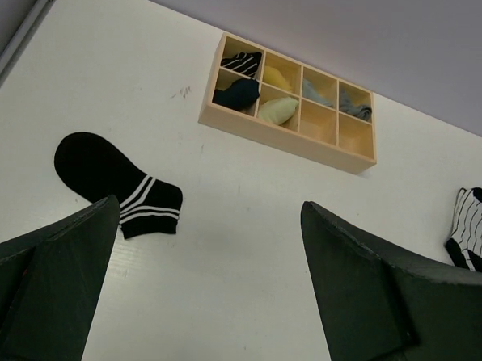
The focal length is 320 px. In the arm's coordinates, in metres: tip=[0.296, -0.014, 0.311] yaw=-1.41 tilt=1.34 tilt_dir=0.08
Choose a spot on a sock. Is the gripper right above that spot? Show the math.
Sock: at (90, 166)
Where the gripper would land: (140, 277)
Offset right in the image ~ -0.087 m
Offset up in the image ~ 0.143 m
Image right, in the arm's axes = (cos(yaw), sin(yaw)) = (cos(-1.41), sin(-1.41)) = (0.160, -0.987)
Image up, in the arm's axes = (-sin(yaw), cos(yaw)) = (0.987, 0.160)
Move = offset right * image right + offset up * image up = -0.087 * (0.160, -0.987) + 0.143 * (0.987, 0.160) = (0.127, 0.109) m
New position = tip + move = (0.296, -0.014) + (0.127, 0.109) = (0.423, 0.095) m
Distance to move = sqrt(0.127**2 + 0.109**2) = 0.167 m
Lined up (within 0.02 m)? 0.167 >= 0.02, so no
